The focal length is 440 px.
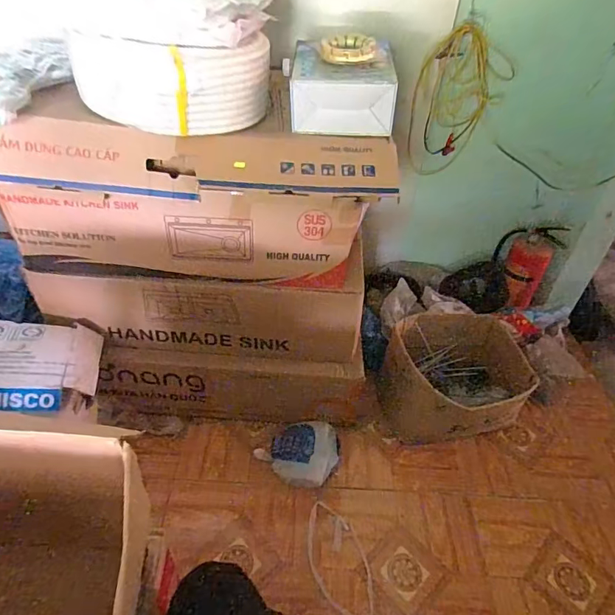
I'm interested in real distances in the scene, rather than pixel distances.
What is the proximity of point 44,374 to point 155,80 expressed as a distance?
679mm

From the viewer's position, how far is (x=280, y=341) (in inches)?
48.63

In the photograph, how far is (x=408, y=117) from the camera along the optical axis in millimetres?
1341

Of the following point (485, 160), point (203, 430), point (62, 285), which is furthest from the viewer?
point (485, 160)

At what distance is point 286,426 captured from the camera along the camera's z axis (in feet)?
4.18

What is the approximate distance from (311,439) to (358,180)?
28.30 inches

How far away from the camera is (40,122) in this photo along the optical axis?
33.84 inches

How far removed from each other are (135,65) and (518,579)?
1394 millimetres

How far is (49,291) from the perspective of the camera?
3.664 feet

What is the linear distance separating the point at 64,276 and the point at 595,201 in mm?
1590

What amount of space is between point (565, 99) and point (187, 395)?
149.0 centimetres

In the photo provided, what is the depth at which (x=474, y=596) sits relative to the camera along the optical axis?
1.03 metres

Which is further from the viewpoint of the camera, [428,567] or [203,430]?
[203,430]

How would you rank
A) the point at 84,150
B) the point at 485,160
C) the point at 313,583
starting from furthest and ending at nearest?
the point at 485,160, the point at 313,583, the point at 84,150

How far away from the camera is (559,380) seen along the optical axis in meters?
1.49

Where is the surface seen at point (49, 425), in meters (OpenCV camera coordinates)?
(-0.573, 0.261, 0.974)

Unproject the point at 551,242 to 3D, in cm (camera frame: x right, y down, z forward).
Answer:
(84.7, -22.4, 152.7)

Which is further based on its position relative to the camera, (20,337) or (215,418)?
(215,418)

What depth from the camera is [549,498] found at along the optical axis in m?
1.22

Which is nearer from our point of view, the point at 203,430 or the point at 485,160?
the point at 203,430

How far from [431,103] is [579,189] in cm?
57.6

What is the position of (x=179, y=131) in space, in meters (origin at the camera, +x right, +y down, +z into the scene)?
(-0.251, -0.345, 0.863)

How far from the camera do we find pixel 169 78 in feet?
2.66
